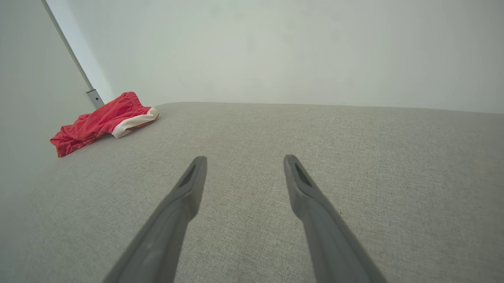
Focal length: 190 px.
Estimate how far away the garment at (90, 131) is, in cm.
41.7
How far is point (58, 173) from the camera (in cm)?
34.8
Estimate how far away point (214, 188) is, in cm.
22.3
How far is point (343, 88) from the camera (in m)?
0.505
